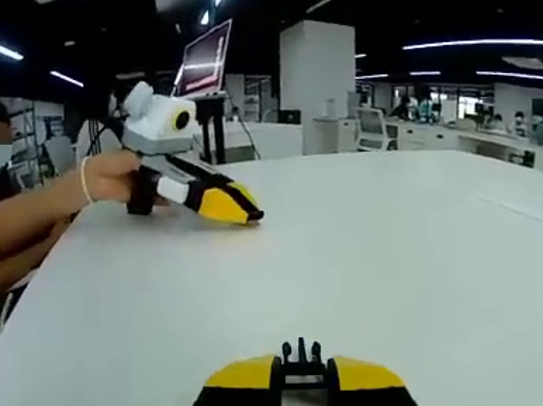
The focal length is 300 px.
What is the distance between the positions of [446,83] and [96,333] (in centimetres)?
657.4

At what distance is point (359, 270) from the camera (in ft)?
0.680

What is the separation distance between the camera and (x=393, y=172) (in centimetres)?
54.1

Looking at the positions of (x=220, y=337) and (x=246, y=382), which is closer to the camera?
(x=246, y=382)

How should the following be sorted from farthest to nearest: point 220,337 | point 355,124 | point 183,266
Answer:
point 355,124, point 183,266, point 220,337

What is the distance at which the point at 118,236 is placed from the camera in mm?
305

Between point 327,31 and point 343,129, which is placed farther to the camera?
point 327,31

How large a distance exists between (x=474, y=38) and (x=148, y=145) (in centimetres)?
558.3

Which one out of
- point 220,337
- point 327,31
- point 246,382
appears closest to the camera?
point 246,382

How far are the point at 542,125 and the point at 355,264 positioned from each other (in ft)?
18.688

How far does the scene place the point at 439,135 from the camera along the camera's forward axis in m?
2.473

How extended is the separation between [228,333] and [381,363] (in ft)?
0.276

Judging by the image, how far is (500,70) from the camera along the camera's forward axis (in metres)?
4.047

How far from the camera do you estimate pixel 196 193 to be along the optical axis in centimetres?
29.8

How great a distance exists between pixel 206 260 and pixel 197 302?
5.9 cm

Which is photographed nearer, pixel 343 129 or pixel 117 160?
pixel 117 160

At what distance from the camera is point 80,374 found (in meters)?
0.117

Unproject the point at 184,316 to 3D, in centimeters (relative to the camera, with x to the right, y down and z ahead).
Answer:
(-5.5, 6.9, 16.9)

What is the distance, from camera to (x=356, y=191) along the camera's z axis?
0.407 metres

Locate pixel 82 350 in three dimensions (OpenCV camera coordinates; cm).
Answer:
(-11.7, 8.3, 13.5)

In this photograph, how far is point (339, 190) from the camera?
0.418 m

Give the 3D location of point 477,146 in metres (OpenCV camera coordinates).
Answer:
(1.945, -0.598, 2.319)

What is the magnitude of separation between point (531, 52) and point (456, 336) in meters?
6.104
